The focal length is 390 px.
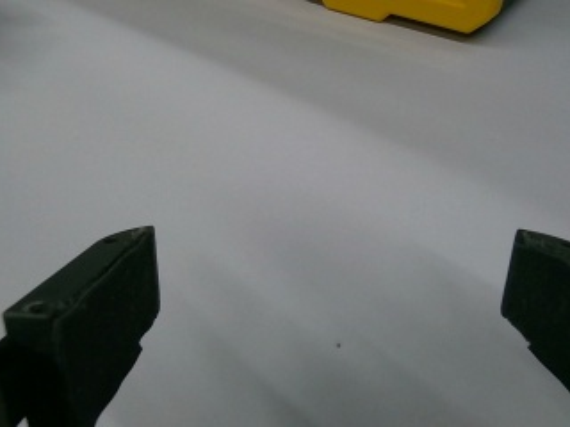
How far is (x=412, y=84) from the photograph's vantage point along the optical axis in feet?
0.75

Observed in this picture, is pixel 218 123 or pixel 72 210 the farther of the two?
pixel 218 123

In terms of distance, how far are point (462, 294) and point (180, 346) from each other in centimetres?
10.3

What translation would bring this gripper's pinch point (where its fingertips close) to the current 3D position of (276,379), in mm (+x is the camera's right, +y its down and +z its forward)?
(-13, 48, 14)

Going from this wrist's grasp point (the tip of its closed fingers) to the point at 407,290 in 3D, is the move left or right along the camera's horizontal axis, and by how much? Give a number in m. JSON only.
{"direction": "right", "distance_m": 0.034}

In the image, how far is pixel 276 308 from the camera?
0.469 ft

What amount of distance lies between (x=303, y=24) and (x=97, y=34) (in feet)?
0.56

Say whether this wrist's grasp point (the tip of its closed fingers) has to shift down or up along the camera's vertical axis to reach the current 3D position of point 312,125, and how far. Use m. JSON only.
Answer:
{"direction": "up", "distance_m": 0.055}

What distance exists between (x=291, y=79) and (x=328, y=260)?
139 mm

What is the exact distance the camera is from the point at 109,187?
19.5 cm

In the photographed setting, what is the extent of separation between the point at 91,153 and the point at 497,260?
0.21 metres

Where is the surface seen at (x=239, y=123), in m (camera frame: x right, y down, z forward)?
(-0.026, -0.051, 0.220)

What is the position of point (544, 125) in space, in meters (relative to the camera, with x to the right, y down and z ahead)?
(0.132, -0.045, 0.194)

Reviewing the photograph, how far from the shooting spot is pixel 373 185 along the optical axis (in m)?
0.18

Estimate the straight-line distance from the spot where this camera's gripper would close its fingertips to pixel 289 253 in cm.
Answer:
4.8

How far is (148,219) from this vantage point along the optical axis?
17.9 cm

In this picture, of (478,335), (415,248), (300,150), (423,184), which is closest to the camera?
(478,335)

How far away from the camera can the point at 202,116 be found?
22.8cm

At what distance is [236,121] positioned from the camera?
0.22 meters

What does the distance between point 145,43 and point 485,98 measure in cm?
24.6

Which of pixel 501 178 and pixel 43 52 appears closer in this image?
pixel 501 178

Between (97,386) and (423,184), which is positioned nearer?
(97,386)

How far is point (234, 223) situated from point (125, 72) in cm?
16.9

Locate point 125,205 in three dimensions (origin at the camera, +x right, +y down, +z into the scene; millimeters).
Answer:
(-76, -4, 186)

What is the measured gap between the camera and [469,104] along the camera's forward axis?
0.694ft

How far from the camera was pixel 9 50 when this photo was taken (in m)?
0.32

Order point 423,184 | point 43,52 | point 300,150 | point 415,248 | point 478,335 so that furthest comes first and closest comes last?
point 43,52 → point 300,150 → point 423,184 → point 415,248 → point 478,335
